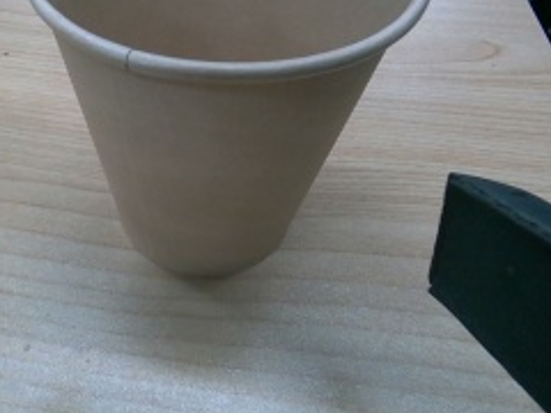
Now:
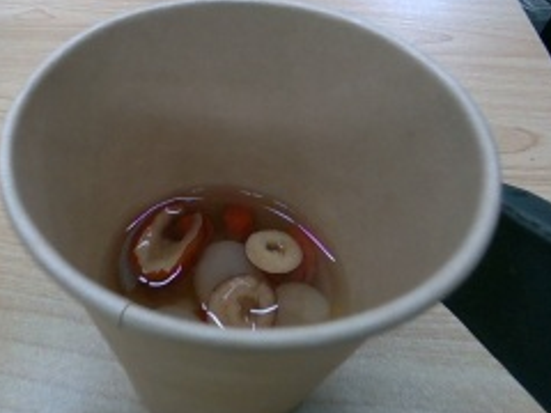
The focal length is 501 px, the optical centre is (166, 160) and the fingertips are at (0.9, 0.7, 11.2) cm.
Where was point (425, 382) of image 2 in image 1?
[383, 235]
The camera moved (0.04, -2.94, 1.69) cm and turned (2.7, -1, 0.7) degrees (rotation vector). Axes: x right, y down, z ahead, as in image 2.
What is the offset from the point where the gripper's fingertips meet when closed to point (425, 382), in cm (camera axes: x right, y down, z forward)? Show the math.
Same point in image 1: (383, 235)
Lens distortion: small
Corrected for the turn = (383, 235) rotated by (-2.7, 1, -0.7) degrees = (396, 257)
Shift in y = 257 − 382 = -125 px
Pixels from centre = 257 − 160 = 97 px
Depth = (focal length × move down − pixels from centre × move ahead) ÷ shift = (501 × (-2.94) − 97 × 1.69) ÷ (-125) = (-1472.94 − 163.93) ÷ (-125) = -1636.87 ÷ (-125) = 13.1 cm
Right of the camera = (x − centre x) × depth ÷ focal length = (425 − 166) × 13.1 ÷ 501 = 6.8 cm
Down from the camera = (y − centre y) × depth ÷ focal length = (382 − 160) × 13.1 ÷ 501 = 5.8 cm
Offset = (right, down, depth) − fingertips = (6.8, 5.8, 13.1) − (0.9, 0.7, 11.2) = (5.9, 5.1, 1.9) cm
If I closed now, would that point be between the fingertips? no
